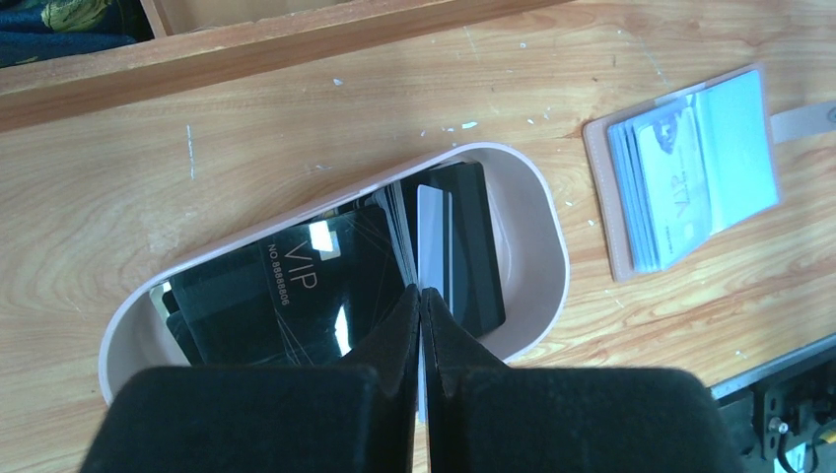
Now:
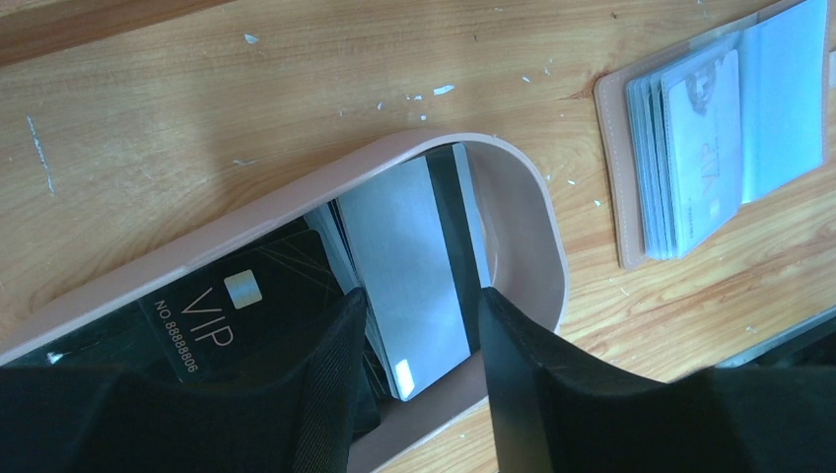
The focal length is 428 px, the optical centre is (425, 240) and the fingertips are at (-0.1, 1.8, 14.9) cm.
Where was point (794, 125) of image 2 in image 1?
[748, 168]
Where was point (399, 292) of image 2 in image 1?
[438, 266]
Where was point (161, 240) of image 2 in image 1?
[260, 219]
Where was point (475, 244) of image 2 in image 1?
[496, 241]
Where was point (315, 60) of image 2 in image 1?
[380, 99]
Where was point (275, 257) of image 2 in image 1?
[353, 224]
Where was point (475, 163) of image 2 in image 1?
[494, 177]
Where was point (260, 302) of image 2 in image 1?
[339, 257]
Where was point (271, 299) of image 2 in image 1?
[347, 256]
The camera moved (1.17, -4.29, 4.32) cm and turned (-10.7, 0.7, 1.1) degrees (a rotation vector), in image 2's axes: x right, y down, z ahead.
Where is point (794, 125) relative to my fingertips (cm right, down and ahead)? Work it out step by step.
In image 1: (748, 168)
Lens distortion: small
With the camera's turn undone = (748, 168) rotated by (10.7, -0.7, -1.1) degrees = (754, 77)
Disparity in y = 77 - 125 = -48 px
Pixels from centre = 77 - 240 = -163 px
Depth = (focal length × move down - pixels from centre × move ahead) / disparity = (428 × (-4.29) - (-163) × 4.32) / (-48) = (-1836.12 - (-704.16)) / (-48) = -1131.96 / (-48) = 23.6 cm
Right of the camera ≈ 20.7 cm
Down from the camera ≈ -6.4 cm
Offset = (right, down, depth) - fingertips = (20.7, -6.4, 23.6) - (-0.1, 1.8, 14.9) = (20.8, -8.2, 8.7) cm
If I closed now, would that point be between the fingertips? no
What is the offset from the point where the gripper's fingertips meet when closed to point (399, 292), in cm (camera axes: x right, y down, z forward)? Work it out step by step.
In image 1: (438, 266)
Lens distortion: small
With the camera's turn undone = (438, 266) rotated by (10.7, -0.7, -1.1) degrees = (433, 186)
Disparity in y = 186 - 292 = -106 px
Pixels from centre = 186 - 240 = -54 px
Depth = (focal length × move down - pixels from centre × move ahead) / disparity = (428 × (-4.29) - (-54) × 4.32) / (-106) = (-1836.12 - (-233.28)) / (-106) = -1602.84 / (-106) = 15.1 cm
Right of the camera = (x - centre x) × depth / focal length = (399 - 425) × 15.1 / 428 = -0.9 cm
Down from the camera = (y - centre y) × depth / focal length = (292 - 240) × 15.1 / 428 = 1.8 cm
Offset = (right, down, depth) - fingertips = (-0.9, 1.8, 15.1) - (-0.1, 1.8, 14.9) = (-0.8, 0.0, 0.2) cm
If I closed now, would that point be between the fingertips? yes
